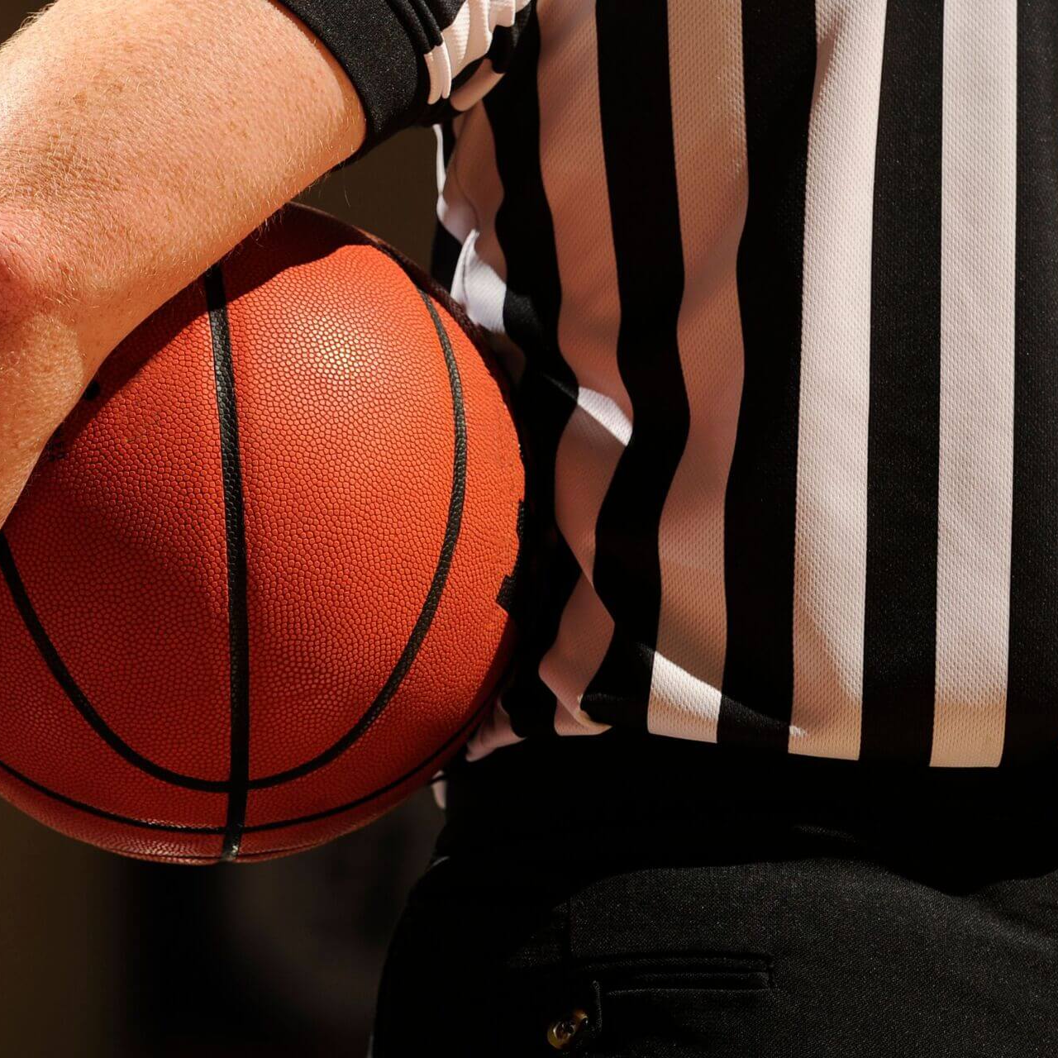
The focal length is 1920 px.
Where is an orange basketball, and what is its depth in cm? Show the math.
Pixel: (242, 564)
Endpoints: (59, 824), (439, 297)
Span in pixels = sqrt((439 - 59)^2 + (824 - 297)^2) = 650 px
True span ≈ 23.8 cm
Distance = focal length * true span / span in pixels = 1920 * 23.8 / 650 = 70.3 cm
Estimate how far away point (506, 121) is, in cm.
71.0
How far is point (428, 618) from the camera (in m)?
0.708
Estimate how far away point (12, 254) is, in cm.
59.2
